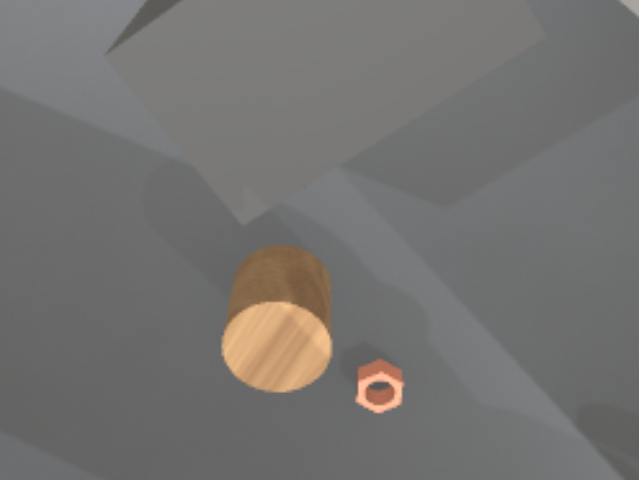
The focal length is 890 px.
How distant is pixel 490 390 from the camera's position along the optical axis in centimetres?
20.1

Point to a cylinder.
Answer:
(279, 318)

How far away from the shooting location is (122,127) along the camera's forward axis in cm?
17.2

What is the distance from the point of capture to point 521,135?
0.171 metres

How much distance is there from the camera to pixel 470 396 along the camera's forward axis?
7.95 inches

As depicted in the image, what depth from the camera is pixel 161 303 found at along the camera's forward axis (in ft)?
0.626

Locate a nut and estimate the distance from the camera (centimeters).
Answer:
(380, 396), 20.0 centimeters

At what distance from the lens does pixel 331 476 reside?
214 mm

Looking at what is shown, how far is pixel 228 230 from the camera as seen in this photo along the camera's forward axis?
18.2 centimetres
